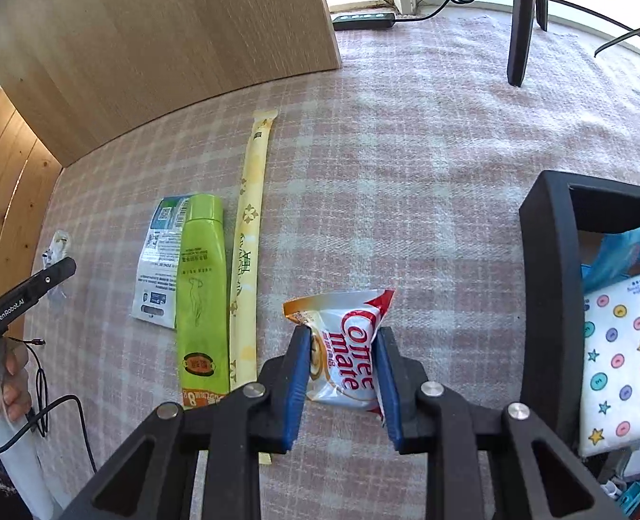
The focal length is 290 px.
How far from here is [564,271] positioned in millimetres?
90

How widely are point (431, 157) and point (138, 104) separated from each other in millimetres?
334

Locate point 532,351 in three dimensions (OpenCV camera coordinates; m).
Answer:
(0.106, 0.047, 0.114)

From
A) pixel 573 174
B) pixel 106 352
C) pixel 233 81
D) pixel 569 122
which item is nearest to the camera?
pixel 573 174

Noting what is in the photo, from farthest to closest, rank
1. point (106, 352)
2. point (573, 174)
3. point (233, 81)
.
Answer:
point (233, 81)
point (106, 352)
point (573, 174)

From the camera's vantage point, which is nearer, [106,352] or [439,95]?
[439,95]

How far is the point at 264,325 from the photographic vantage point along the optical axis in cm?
17.3

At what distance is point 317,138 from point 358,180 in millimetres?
51

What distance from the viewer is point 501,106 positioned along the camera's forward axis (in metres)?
0.167

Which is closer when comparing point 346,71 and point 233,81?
point 346,71

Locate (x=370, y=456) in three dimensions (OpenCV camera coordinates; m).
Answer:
(0.025, 0.108, 0.133)

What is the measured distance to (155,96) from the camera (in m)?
0.259

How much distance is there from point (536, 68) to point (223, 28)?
0.946 ft

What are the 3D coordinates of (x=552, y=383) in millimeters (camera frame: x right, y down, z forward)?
(97, 53, 86)

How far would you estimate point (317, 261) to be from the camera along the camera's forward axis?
17.4 cm

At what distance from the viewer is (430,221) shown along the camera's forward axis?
0.161m

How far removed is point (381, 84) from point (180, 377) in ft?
0.875

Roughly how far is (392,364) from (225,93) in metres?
0.299

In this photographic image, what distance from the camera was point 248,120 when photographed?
23.4 cm

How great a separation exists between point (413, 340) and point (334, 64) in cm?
23.3

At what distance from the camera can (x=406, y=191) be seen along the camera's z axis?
0.171 meters

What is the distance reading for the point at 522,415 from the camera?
57 millimetres

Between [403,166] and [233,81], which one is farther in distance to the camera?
[233,81]
